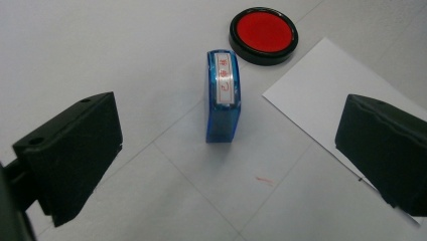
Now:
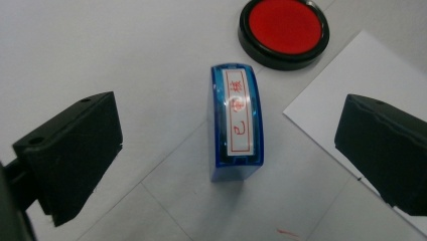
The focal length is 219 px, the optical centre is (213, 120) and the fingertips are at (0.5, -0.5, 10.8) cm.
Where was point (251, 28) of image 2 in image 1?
[238, 33]
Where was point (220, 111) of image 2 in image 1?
[213, 83]
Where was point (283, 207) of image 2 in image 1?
[261, 162]
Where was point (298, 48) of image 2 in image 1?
[274, 48]
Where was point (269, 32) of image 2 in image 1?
[252, 36]
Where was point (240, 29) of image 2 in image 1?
[230, 35]
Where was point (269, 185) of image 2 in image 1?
[251, 146]
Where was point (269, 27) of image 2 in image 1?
[252, 33]
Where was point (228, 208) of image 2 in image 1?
[219, 161]
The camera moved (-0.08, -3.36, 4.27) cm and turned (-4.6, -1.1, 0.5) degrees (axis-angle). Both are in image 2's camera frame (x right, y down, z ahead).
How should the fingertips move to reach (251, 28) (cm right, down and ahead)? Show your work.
Match in image 1: (238, 33)
Lens distortion: small
Without the rotation = (238, 33) rotated by (4.6, 1.1, -0.5) degrees = (242, 11)
Parallax in y = 11 − 28 = -17 px
Pixels from centre = 11 − 120 = -109 px
Depth = (focal length × move down − pixels from centre × move ahead) ÷ parallax = (219 × (-3.36) − (-109) × 4.27) ÷ (-17) = (-735.84 − (-465.43)) ÷ (-17) = -270.41 ÷ (-17) = 15.9 cm
Right of the camera = (x − centre x) × depth ÷ focal length = (251 − 213) × 15.9 ÷ 219 = 2.8 cm
Down from the camera = (y − centre y) × depth ÷ focal length = (28 − 120) × 15.9 ÷ 219 = -6.7 cm
From the fingertips = (right, down, depth) − fingertips = (2.8, -6.7, 15.9) − (0.5, -0.5, 10.8) = (2.3, -6.2, 5.1) cm
If I closed now, would that point be between the fingertips? no
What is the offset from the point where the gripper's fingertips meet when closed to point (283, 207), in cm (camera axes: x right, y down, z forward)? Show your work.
Match in image 1: (261, 162)
Lens distortion: small
Without the rotation = (261, 162) rotated by (4.6, 1.1, -0.5) degrees = (265, 144)
Parallax in y = 144 − 207 = -63 px
Pixels from centre = 144 − 120 = 24 px
Depth = (focal length × move down − pixels from centre × move ahead) ÷ parallax = (219 × (-3.36) − 24 × 4.27) ÷ (-63) = (-735.84 − 102.48) ÷ (-63) = -838.32 ÷ (-63) = 13.3 cm
Right of the camera = (x − centre x) × depth ÷ focal length = (283 − 213) × 13.3 ÷ 219 = 4.3 cm
Down from the camera = (y − centre y) × depth ÷ focal length = (207 − 120) × 13.3 ÷ 219 = 5.3 cm
From the fingertips = (right, down, depth) − fingertips = (4.3, 5.3, 13.3) − (0.5, -0.5, 10.8) = (3.8, 5.8, 2.5) cm
If I closed now, would that point be between the fingertips? no
